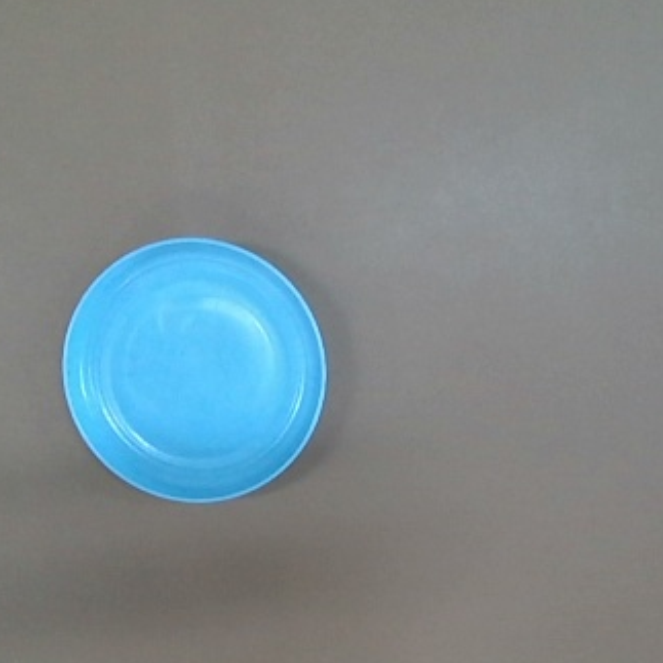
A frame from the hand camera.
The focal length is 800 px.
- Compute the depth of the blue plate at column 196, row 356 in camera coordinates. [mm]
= 612
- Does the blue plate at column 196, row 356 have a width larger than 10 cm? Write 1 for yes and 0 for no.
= 1
